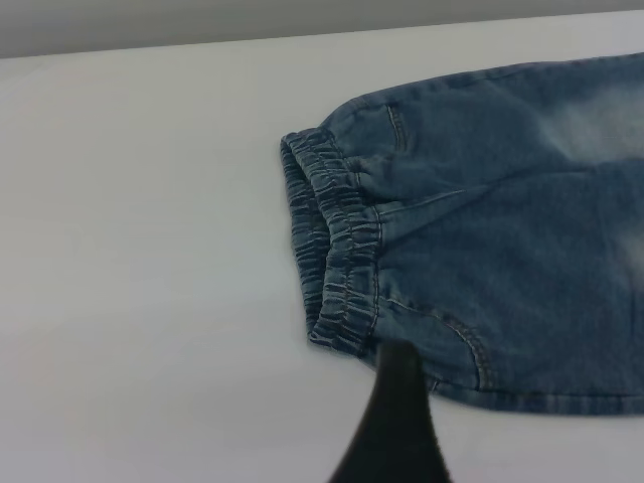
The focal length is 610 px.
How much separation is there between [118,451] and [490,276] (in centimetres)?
29.7

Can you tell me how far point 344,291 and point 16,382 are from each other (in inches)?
9.63

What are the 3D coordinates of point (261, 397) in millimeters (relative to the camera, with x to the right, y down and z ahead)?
(-49, 107, 444)

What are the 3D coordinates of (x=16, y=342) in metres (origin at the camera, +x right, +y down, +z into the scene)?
(-0.231, 0.069, 0.461)

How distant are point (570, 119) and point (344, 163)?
0.211 meters

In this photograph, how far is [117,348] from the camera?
460mm

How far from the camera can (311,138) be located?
55.7 cm

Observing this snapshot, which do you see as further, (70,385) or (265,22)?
(265,22)

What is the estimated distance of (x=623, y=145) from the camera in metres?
0.546

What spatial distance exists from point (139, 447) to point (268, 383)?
0.314 feet

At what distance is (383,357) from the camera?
0.452 meters

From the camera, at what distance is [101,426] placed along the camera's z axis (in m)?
0.427

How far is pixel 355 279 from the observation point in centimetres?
48.3

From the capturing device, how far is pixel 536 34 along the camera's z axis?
25.58 inches

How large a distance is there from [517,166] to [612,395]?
0.653 feet

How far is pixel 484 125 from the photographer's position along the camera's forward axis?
55.3 centimetres

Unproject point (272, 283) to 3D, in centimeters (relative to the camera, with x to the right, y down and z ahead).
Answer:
(-4.6, 2.8, 49.6)

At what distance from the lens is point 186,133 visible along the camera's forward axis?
0.574 m

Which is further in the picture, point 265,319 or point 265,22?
point 265,22

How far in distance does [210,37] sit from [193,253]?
0.297 metres
